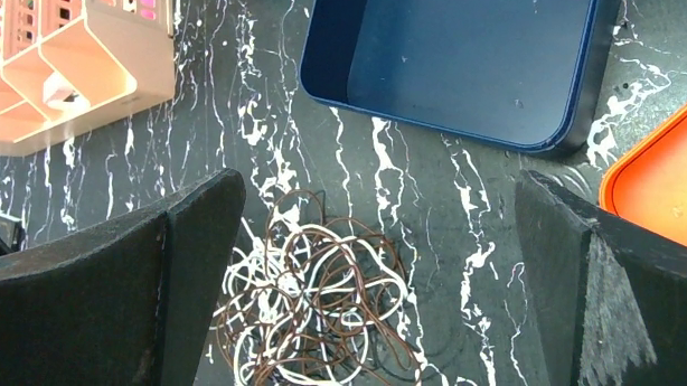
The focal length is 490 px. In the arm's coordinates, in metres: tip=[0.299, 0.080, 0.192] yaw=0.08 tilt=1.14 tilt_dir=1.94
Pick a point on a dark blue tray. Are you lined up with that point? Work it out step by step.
Dark blue tray: at (467, 6)
Going straight down, the gripper lands at: (536, 194)
Gap right in the image ≈ -0.040 m
Gap up in the image ≈ 0.130 m
Image right, in the arm's axes = (cos(yaw), sin(yaw)) = (cos(0.08), sin(0.08)) = (0.997, 0.080)
Image up, in the arm's axes = (-sin(yaw), cos(yaw)) = (-0.080, 0.997)
Move = gap right × image right + gap up × image up = -0.040 × (0.997, 0.080) + 0.130 × (-0.080, 0.997) = (-0.050, 0.126) m
Target = tip + move = (0.299, 0.080) + (-0.050, 0.126) = (0.249, 0.206) m
Distance to move = √((-0.050)² + 0.126²) = 0.136 m
Lined up (within 0.02 m)? 0.136 ≥ 0.02, so no
